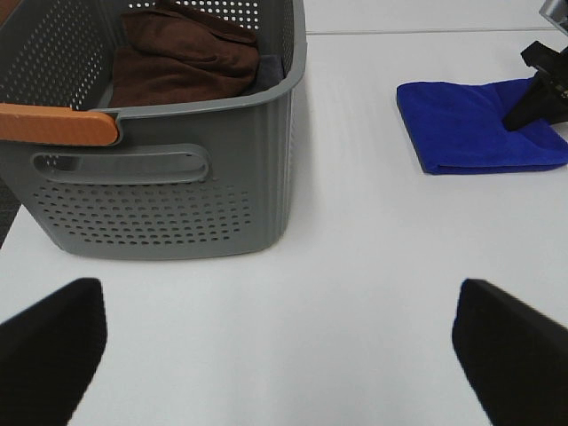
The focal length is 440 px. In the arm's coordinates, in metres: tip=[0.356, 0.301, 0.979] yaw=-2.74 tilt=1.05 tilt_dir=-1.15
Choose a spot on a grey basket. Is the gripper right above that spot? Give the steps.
Grey basket: pixel (178, 204)
Spot straight below the gripper: below the image
Error right in the image ≈ -0.077 m
Error up in the image ≈ 0.144 m
Image right, in the arm's axes = (cos(yaw), sin(yaw)) = (cos(-2.74), sin(-2.74)) = (-0.920, -0.391)
Image up, in the arm's axes = (-sin(yaw), cos(yaw)) = (0.391, -0.920)
Move = error right · image right + error up · image up = -0.077 · (-0.920, -0.391) + 0.144 · (0.391, -0.920) = (0.127, -0.102) m
Target = tip + move = (0.356, 0.301) + (0.127, -0.102) = (0.483, 0.199) m
Length of the move = √(0.127² + (-0.102)²) = 0.163 m
Lined up (within 0.02 m)? 0.163 ≥ 0.02, so no
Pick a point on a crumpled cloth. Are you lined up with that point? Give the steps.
Crumpled cloth: pixel (182, 58)
Spot straight below the gripper: below the image
Error right in the image ≈ -0.114 m
Error up in the image ≈ 0.377 m
Image right, in the arm's axes = (cos(yaw), sin(yaw)) = (cos(-2.74), sin(-2.74)) = (-0.920, -0.391)
Image up, in the arm's axes = (-sin(yaw), cos(yaw)) = (0.391, -0.920)
Move = error right · image right + error up · image up = -0.114 · (-0.920, -0.391) + 0.377 · (0.391, -0.920) = (0.252, -0.302) m
Target = tip + move = (0.356, 0.301) + (0.252, -0.302) = (0.608, -0.001) m
Length of the move = √(0.252² + (-0.302)²) = 0.393 m
Lined up (within 0.02 m)? 0.393 ≥ 0.02, so no
